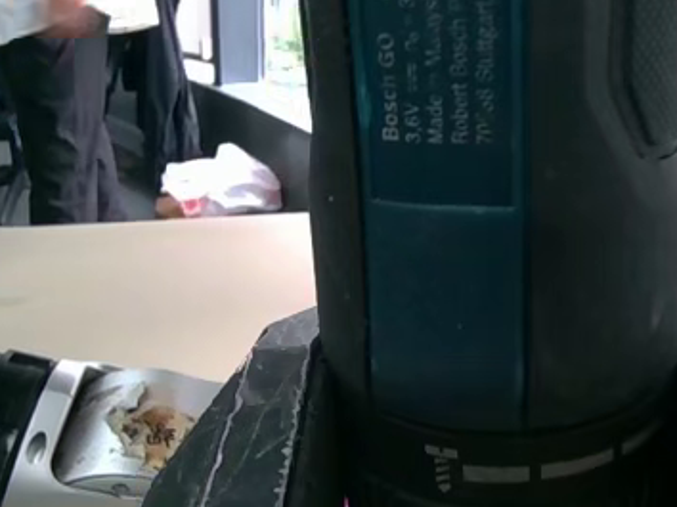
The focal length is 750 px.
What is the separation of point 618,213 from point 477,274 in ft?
0.04

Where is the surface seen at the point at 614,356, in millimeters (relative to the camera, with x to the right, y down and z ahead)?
(25, 9, 66)

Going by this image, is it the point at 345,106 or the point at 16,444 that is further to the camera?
the point at 16,444

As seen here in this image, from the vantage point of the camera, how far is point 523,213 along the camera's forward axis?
6.1 centimetres

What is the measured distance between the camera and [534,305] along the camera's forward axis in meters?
0.06

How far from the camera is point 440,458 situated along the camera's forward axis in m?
0.07

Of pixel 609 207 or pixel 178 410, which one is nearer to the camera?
pixel 609 207

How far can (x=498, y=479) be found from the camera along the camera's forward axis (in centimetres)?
7.0

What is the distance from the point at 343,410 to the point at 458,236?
1.00 inches

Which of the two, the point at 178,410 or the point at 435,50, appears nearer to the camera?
the point at 435,50

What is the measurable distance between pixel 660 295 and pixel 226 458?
4.1cm

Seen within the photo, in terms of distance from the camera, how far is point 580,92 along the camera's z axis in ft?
0.19

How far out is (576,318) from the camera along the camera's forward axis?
0.06 m

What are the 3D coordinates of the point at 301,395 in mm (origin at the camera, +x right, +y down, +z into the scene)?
(-3, 13, 73)

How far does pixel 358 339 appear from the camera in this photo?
0.07 meters

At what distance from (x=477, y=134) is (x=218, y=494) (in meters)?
0.04

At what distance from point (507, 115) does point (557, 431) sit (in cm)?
2.9

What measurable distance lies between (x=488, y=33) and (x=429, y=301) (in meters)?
0.02

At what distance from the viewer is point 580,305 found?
6.3 cm

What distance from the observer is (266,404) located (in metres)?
0.07

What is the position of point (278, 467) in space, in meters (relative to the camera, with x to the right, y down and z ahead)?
(-0.005, 0.018, 0.064)
